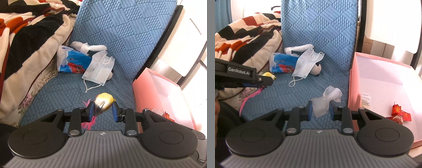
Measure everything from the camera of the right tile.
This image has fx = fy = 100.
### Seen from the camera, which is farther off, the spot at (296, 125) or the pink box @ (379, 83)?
The pink box @ (379, 83).

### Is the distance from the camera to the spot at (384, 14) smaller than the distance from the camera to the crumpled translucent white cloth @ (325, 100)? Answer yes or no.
No.

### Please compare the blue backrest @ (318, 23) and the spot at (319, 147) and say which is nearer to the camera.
The spot at (319, 147).

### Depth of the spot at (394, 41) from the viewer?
28.6 cm.

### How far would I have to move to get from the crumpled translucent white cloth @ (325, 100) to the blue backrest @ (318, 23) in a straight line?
33.9 cm.

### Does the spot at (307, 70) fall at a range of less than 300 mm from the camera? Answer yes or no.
No.

